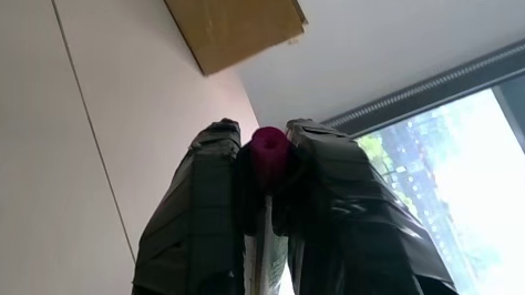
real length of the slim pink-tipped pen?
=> around 1.1 cm
